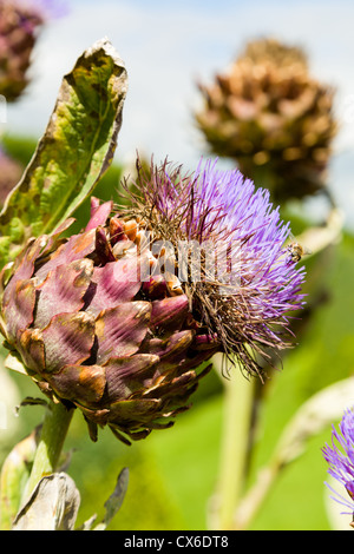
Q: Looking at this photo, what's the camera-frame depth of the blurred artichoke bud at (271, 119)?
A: ~64.6 cm
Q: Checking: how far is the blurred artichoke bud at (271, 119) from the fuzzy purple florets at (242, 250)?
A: ~34.7 cm
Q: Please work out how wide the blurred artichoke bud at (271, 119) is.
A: ~9.0 cm
